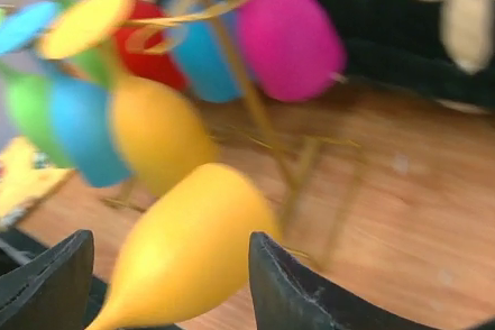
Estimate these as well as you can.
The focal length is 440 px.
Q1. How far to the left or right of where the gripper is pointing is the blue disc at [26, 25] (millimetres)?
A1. Approximately 129 millimeters to the left.

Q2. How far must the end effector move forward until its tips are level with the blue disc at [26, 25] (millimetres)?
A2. Approximately 255 millimeters.

